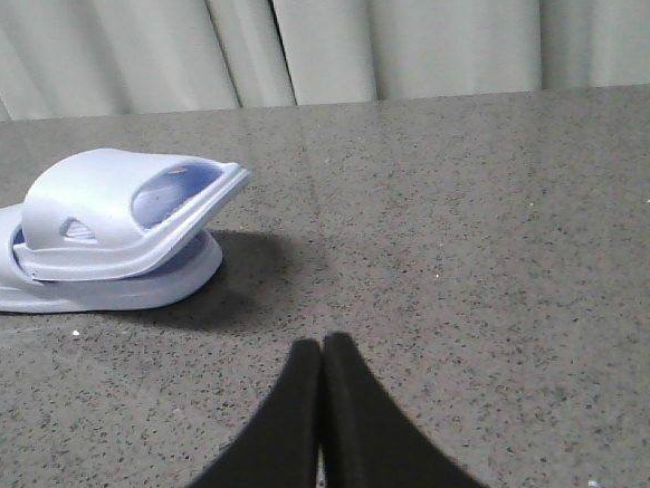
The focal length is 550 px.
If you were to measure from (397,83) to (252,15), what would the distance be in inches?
6.70

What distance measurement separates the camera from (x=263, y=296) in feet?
1.18

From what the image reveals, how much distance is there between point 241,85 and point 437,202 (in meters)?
0.33

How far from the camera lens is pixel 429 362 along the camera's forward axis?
0.955 ft

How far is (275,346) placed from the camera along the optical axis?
321mm

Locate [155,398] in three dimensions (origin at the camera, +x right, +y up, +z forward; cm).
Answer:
(-9.4, -8.5, 30.7)

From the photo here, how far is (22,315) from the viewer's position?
394 millimetres

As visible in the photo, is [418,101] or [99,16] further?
[99,16]

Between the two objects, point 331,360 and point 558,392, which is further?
point 558,392

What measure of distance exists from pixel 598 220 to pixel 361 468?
1.124 ft

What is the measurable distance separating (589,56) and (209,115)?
1.360ft

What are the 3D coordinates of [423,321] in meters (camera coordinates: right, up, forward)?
(0.057, -0.044, 0.316)

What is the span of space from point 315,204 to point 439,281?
14.0 centimetres

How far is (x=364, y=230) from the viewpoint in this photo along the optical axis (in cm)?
40.0

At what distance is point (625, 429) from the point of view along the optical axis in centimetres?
24.2

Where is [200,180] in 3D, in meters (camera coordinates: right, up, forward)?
(-0.076, 0.039, 0.331)

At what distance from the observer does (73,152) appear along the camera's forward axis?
64.4 cm

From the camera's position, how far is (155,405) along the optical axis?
0.992 feet

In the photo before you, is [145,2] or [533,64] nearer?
[533,64]

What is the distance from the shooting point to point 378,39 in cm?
56.6

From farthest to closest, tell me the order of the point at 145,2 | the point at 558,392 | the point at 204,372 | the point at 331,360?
the point at 145,2 → the point at 204,372 → the point at 558,392 → the point at 331,360

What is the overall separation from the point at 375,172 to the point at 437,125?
9.6cm

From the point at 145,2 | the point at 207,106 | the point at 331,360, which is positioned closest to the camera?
the point at 331,360
